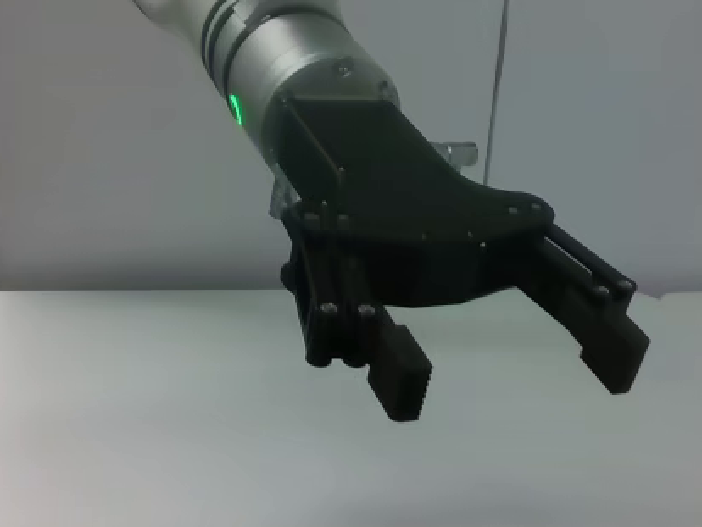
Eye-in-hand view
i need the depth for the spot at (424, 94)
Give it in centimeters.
85.1 centimeters
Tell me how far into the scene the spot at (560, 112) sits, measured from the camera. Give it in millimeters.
874 millimeters
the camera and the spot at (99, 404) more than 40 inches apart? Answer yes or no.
No
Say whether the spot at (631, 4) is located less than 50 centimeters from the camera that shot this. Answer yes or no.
No
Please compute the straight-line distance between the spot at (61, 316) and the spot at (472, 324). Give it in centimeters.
30.7 centimeters
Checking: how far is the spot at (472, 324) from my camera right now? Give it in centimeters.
79.2 centimeters
